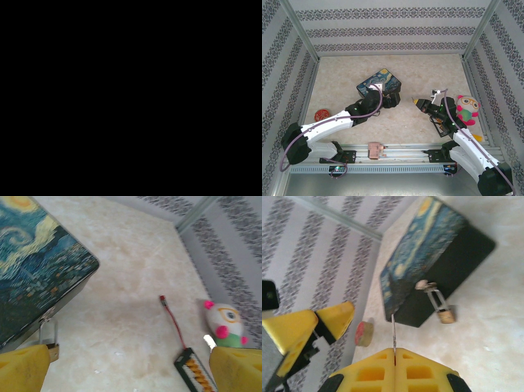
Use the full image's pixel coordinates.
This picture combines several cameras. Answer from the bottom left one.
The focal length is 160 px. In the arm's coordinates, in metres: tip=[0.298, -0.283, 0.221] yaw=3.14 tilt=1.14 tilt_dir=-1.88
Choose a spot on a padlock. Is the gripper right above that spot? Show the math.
Padlock: pixel (52, 349)
Going straight down, the gripper lands at: (52, 381)
Gap right in the picture ~ -0.015 m
Gap up in the picture ~ 0.039 m
Picture right, in the arm's axes = (cos(yaw), sin(yaw)) = (cos(3.14), sin(3.14)) = (-1.000, 0.002)
Picture up, in the arm's axes = (-sin(yaw), cos(yaw)) = (-0.002, -1.000)
Move = gap right * picture right + gap up * picture up = -0.015 * (-1.000, 0.002) + 0.039 * (-0.002, -1.000) = (0.015, -0.039) m
Target = tip + move = (0.298, -0.283) + (0.015, -0.039) = (0.313, -0.322) m
Distance to move = sqrt(0.015**2 + (-0.039)**2) = 0.042 m
Lined up (within 0.02 m)? 0.042 >= 0.02, so no
